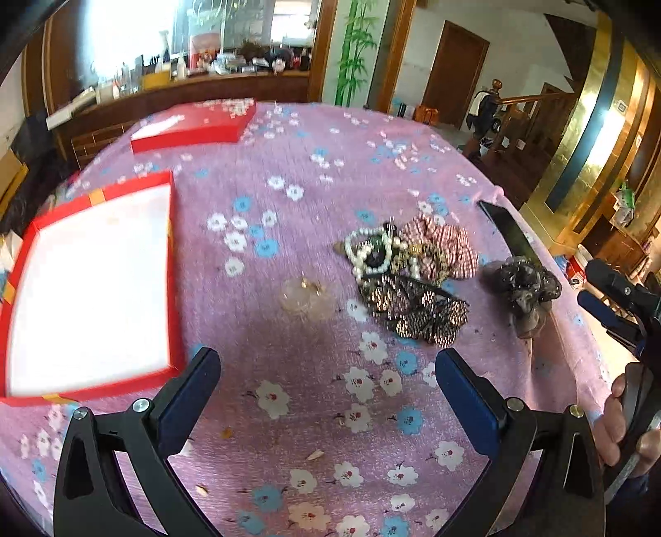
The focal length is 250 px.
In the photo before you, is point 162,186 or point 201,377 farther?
point 162,186

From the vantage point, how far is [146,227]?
0.751 feet

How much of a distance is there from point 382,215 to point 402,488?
298mm

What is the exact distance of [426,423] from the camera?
16.5 centimetres

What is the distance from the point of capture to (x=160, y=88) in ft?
1.720

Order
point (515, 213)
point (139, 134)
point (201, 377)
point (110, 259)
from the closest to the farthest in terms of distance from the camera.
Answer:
point (201, 377)
point (110, 259)
point (139, 134)
point (515, 213)

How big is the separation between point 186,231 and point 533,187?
9.365 feet

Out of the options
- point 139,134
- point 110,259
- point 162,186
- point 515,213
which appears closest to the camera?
point 110,259

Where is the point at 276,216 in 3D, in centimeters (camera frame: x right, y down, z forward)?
(-6.0, -6.9, 28.0)

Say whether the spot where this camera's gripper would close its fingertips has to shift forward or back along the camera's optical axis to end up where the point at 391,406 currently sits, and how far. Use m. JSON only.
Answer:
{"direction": "forward", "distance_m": 0.042}

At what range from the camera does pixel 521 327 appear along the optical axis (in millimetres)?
215

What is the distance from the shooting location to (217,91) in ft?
1.980

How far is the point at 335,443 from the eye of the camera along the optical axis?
150 mm

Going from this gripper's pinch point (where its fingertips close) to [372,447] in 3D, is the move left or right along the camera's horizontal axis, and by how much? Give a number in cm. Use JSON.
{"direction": "right", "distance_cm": 3.1}

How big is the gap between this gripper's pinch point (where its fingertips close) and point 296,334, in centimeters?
7.3

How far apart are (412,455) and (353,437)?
0.163 ft

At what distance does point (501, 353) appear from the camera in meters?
0.214

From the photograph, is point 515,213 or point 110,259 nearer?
point 110,259

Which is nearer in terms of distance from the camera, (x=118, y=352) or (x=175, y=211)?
(x=118, y=352)

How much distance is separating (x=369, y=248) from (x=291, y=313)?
102 millimetres

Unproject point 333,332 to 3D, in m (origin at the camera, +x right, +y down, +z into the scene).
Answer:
(0.004, 0.046, 0.205)

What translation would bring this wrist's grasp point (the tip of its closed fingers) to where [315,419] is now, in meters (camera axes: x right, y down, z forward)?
(-0.009, 0.066, 0.028)

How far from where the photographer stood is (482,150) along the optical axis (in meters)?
2.377

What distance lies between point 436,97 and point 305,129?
4424 millimetres

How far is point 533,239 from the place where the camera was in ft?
1.215

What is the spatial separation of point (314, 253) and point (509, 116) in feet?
10.293

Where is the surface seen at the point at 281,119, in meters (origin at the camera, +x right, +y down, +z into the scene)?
(-0.107, -0.361, 0.496)
